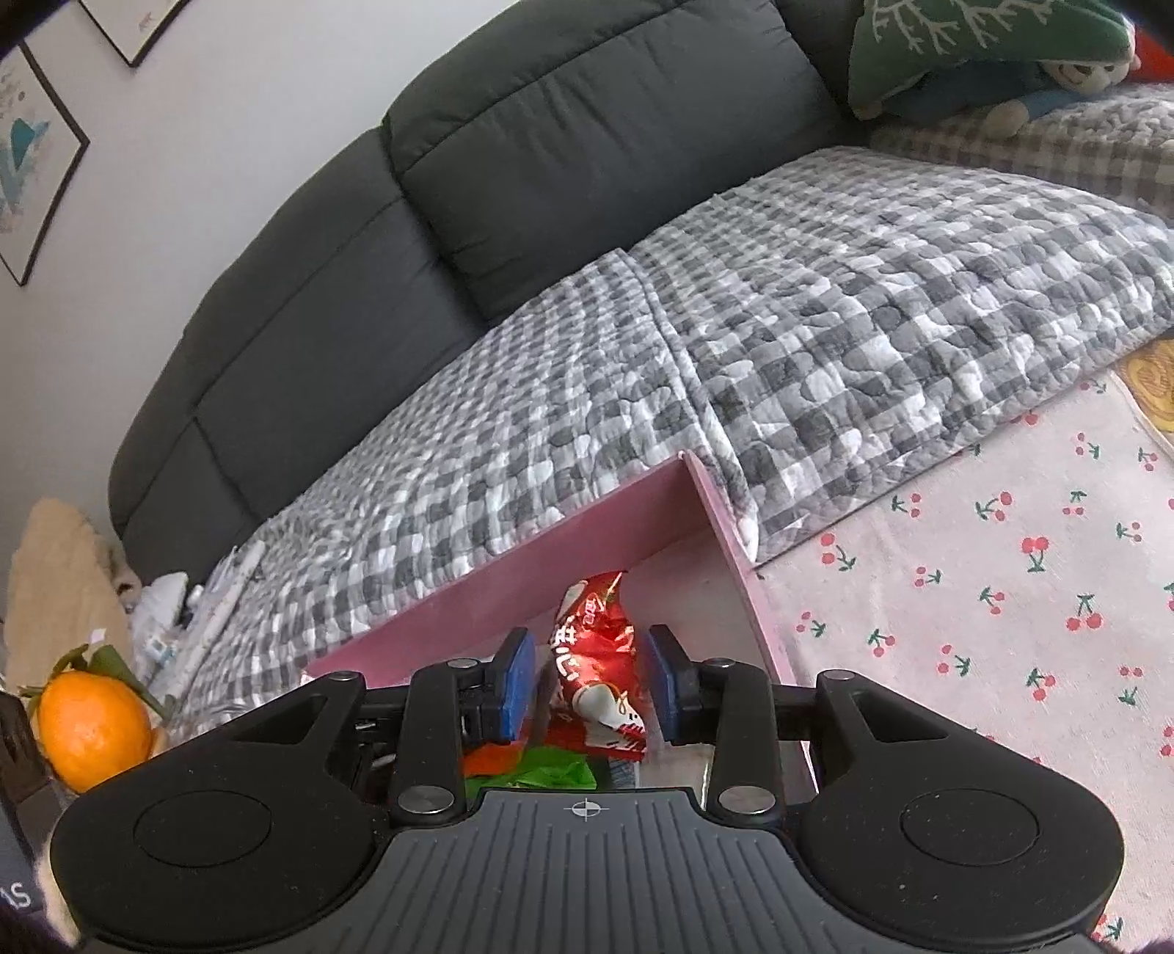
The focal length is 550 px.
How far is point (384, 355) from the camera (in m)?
0.729
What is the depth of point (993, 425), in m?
0.185
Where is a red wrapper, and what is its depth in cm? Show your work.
Position in the image: (593, 641)
Edges: (595, 754), (601, 574)
Span in the image = sqrt((601 - 595)^2 + (754 - 574)^2) = 180 px
Actual span ≈ 6.8 cm
Depth = focal length * actual span / span in the image = 550 * 6.8 / 180 = 20.8 cm
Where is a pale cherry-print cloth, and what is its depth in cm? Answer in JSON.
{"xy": [1004, 591], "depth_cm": 16.2}
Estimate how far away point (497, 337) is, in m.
0.632
